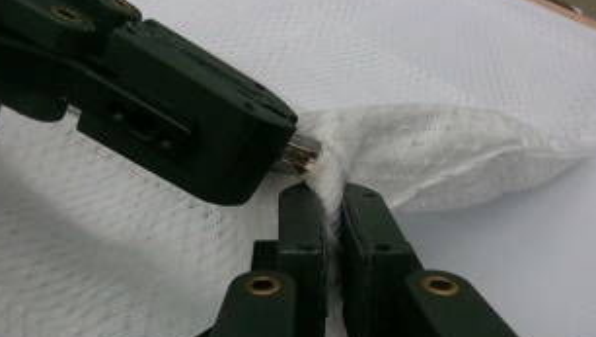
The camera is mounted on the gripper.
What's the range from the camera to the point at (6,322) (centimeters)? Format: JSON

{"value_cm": 14.3}

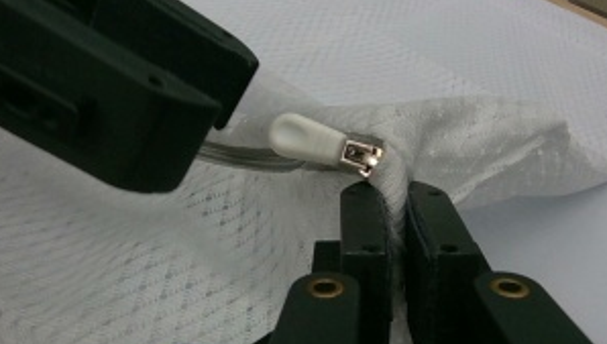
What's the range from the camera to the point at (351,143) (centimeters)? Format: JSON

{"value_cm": 10.5}

